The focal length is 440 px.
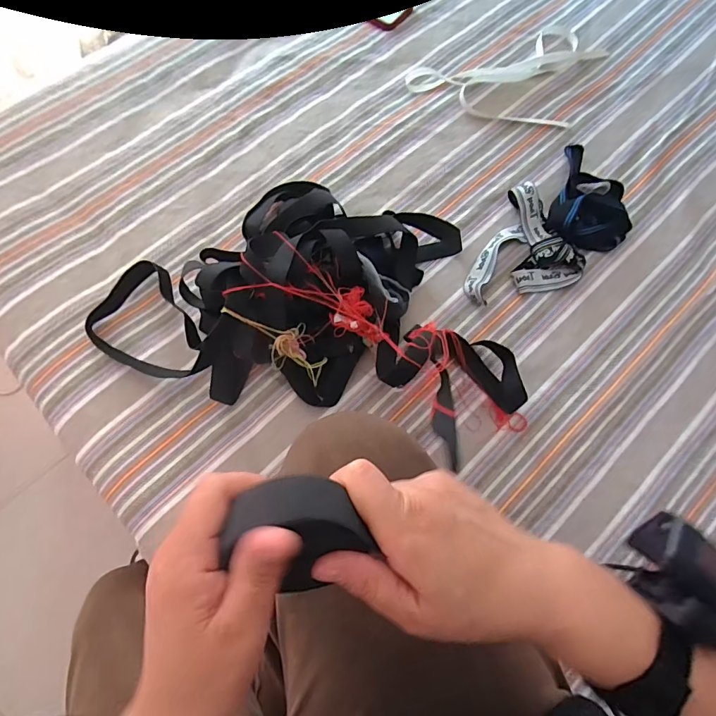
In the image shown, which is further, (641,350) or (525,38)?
(525,38)

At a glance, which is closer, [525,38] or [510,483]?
[510,483]

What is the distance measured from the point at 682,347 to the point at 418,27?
659mm

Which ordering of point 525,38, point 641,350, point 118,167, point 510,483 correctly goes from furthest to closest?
1. point 525,38
2. point 118,167
3. point 641,350
4. point 510,483

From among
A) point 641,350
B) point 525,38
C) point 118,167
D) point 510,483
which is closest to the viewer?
point 510,483

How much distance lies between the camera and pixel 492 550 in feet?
0.738

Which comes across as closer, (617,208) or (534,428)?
(534,428)

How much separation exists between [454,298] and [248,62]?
519 millimetres

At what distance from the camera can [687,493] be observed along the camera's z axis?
21.27 inches

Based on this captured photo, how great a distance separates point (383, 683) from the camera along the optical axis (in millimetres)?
320

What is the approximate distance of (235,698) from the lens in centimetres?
19.5

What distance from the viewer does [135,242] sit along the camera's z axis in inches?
24.02

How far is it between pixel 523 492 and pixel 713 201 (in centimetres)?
53.5

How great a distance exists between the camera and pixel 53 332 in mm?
548

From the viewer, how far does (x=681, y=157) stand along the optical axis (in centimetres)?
68.3

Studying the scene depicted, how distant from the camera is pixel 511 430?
550mm

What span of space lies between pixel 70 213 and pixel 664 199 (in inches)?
33.62

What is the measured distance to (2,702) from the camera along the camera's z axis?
0.879 metres

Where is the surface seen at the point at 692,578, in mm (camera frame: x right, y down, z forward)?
(169, 111, 223)

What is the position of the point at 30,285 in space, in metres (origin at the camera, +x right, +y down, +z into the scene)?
(-0.424, -0.094, 0.572)

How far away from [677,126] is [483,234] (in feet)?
1.272

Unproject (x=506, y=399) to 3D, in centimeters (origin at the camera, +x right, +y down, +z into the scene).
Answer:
(18.2, 5.1, 54.3)

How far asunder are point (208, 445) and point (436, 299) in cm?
34.6
